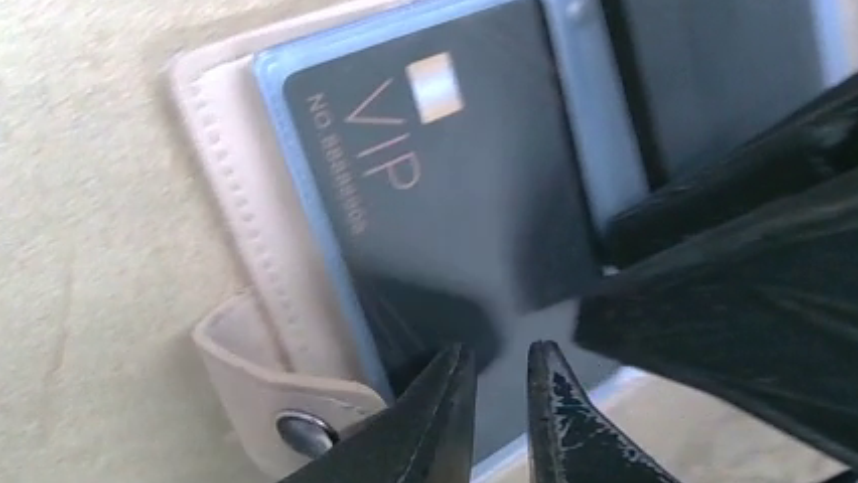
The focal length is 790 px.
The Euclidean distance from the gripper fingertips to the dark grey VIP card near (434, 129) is 45 mm.
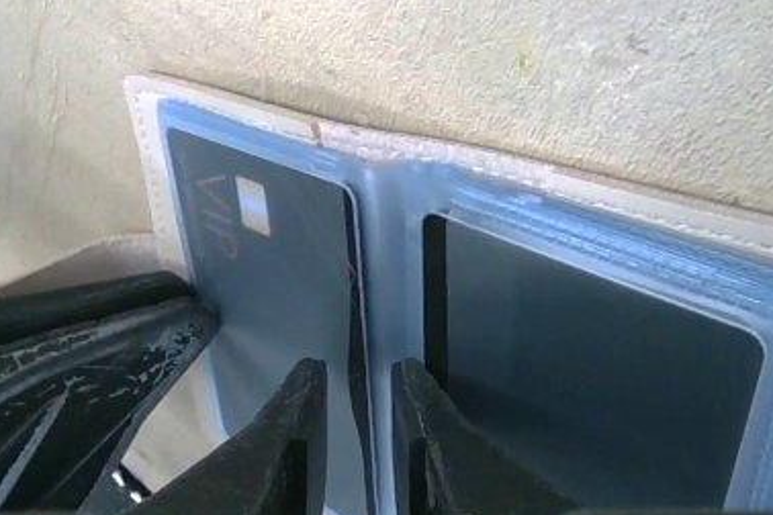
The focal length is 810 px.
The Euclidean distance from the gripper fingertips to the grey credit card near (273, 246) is 34 mm.
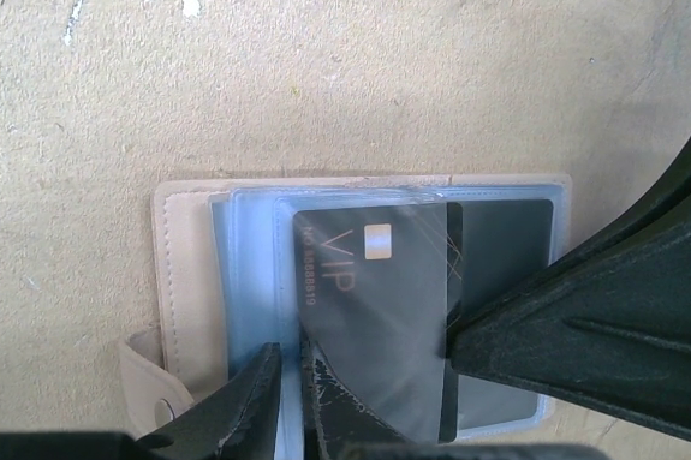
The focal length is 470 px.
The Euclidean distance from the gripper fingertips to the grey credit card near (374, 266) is 39 mm.
